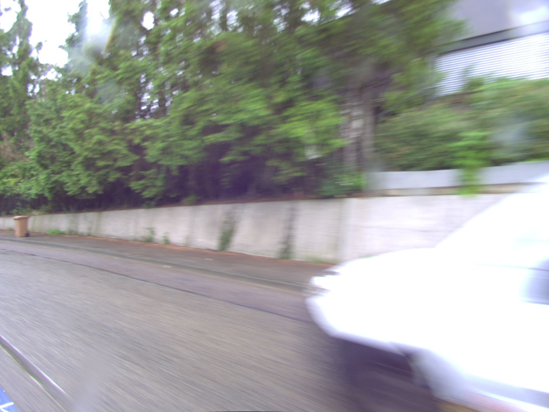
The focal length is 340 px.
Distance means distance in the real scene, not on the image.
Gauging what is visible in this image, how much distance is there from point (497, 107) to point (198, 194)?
8.18m

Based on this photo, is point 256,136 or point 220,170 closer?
point 256,136

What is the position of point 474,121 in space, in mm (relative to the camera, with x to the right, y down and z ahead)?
(3899, -1602, 7002)

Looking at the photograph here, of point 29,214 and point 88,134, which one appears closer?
point 88,134

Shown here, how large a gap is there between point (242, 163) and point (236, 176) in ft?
1.46

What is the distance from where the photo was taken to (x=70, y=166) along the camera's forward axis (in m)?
14.3

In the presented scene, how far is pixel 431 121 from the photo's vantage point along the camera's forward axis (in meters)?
7.25

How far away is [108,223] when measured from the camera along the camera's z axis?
44.5 ft

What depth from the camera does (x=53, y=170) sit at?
1393 centimetres

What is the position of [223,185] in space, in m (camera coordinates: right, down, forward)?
(-1.53, -0.59, 10.11)

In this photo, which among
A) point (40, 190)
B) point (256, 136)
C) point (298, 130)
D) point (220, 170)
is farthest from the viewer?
point (40, 190)

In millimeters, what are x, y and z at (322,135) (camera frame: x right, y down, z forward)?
(906, -1318, 6675)

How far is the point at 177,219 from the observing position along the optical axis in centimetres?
1119

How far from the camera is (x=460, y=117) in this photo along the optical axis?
276 inches

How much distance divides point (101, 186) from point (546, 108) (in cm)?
1220

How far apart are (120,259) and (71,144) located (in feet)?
18.6

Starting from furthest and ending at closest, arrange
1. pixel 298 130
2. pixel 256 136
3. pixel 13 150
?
pixel 13 150, pixel 256 136, pixel 298 130

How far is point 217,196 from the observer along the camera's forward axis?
35.6 feet

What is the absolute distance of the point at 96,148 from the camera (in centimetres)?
1016

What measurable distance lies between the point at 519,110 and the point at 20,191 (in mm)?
18024

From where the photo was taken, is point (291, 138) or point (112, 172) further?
point (112, 172)

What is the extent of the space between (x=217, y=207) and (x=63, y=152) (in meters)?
8.77

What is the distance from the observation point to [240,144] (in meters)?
8.69
